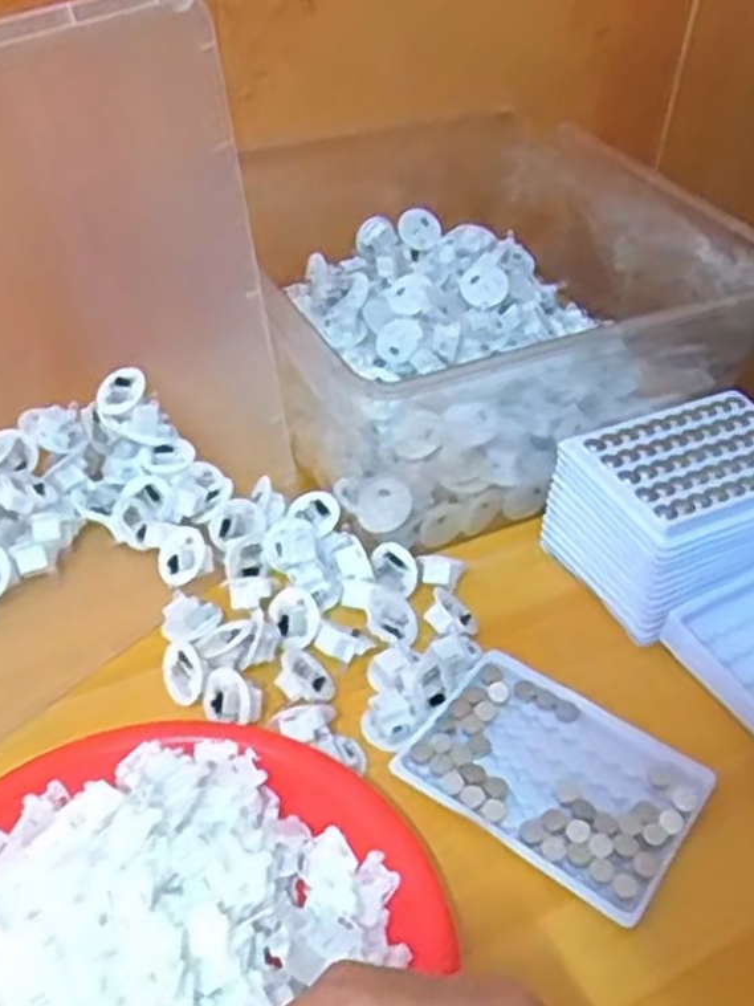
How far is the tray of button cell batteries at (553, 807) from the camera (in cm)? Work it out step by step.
Endpoints: (441, 705), (672, 861)
Real span ≈ 13.3 cm
Apparent span = sqrt((672 - 441)^2 + (861 - 705)^2) = 279 px
Focal length ≈ 980 px
Depth = focal length * real span / apparent span = 980 * 13.3 / 279 = 46.7 cm
